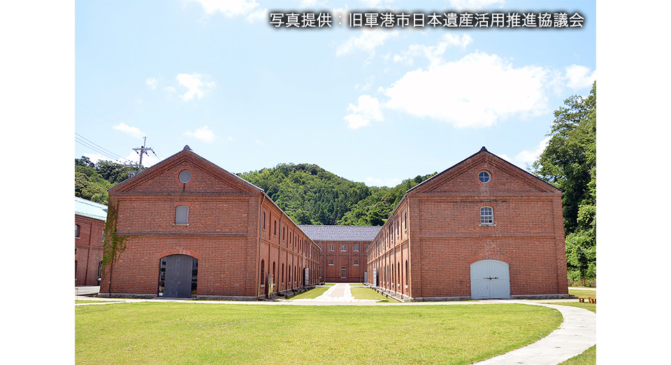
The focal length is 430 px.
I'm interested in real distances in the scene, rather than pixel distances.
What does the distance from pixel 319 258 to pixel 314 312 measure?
49905 millimetres

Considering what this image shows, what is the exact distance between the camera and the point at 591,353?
8.52m

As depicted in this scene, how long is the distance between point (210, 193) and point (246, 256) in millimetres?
4395

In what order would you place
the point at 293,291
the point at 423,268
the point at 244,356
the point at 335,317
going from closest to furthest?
1. the point at 244,356
2. the point at 335,317
3. the point at 423,268
4. the point at 293,291

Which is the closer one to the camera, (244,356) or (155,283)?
(244,356)

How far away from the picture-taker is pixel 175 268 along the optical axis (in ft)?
82.9

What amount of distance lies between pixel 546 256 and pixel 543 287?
5.79 ft

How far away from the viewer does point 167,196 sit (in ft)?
85.6

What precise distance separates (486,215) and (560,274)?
531 cm

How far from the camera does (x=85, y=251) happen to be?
135 feet

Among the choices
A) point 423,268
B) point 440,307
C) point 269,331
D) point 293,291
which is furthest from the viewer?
point 293,291

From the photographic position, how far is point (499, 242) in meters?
25.1

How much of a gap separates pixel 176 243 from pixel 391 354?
64.4 ft

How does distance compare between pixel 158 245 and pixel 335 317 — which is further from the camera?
pixel 158 245

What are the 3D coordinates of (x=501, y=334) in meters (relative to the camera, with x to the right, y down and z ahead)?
(4.21, 3.86, 11.01)

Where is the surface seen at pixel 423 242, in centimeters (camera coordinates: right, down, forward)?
(504, 343, 2491)

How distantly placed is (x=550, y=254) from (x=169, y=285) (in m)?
22.1

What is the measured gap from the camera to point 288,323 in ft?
44.4

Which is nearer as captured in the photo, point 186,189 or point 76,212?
point 186,189

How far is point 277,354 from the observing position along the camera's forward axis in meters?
8.64

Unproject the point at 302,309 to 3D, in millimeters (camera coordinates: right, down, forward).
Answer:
(-1446, 5525, 18891)

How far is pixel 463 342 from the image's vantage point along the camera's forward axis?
9984mm

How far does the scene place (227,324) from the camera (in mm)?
13133
